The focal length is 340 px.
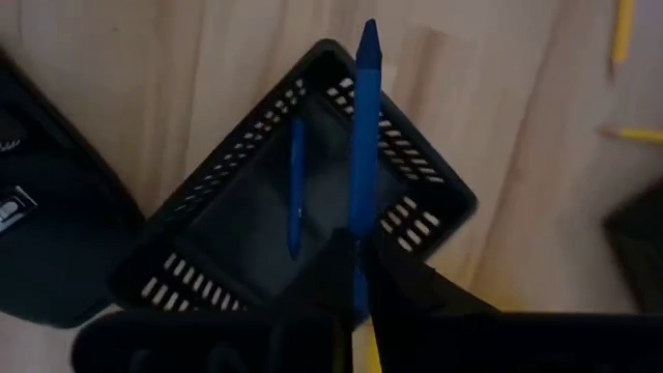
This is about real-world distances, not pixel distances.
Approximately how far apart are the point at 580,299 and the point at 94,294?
13.54 inches

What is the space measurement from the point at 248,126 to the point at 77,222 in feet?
0.381

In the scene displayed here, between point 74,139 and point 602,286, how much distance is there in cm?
38.0

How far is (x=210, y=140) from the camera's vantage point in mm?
195

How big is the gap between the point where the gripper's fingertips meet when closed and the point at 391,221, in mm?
100

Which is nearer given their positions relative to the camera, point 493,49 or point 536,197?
point 493,49

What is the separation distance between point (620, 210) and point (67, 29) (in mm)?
376

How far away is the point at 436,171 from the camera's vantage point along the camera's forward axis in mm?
166

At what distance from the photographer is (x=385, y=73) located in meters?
0.202

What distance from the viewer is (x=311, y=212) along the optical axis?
211mm

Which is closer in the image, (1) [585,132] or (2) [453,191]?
(2) [453,191]

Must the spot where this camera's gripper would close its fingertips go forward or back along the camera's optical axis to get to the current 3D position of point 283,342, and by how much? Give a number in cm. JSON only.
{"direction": "back", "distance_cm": 7.5}

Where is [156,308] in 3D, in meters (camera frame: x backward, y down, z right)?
(-0.166, 0.059, -0.088)

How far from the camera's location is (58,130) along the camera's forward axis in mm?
173

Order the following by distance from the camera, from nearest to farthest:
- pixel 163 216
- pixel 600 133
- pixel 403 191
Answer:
pixel 163 216 < pixel 403 191 < pixel 600 133

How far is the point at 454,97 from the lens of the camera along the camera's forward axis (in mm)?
212

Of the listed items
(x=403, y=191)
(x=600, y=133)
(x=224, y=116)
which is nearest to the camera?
(x=224, y=116)

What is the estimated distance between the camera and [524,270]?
25.0 centimetres

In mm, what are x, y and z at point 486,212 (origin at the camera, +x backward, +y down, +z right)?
(-234, 16, 107)

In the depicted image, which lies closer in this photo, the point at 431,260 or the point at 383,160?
the point at 383,160

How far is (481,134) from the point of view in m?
0.220

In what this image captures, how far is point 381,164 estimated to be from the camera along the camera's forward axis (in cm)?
20.9

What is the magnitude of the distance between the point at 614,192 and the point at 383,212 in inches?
7.13

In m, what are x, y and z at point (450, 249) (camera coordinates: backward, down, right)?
(-0.236, 0.042, 0.082)

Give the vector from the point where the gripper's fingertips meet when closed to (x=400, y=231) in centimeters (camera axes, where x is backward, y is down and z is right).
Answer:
(-8.4, 0.5, 2.8)

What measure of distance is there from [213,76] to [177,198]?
7.8 cm

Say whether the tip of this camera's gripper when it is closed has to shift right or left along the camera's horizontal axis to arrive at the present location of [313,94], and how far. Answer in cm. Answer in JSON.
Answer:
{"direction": "left", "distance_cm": 2.1}
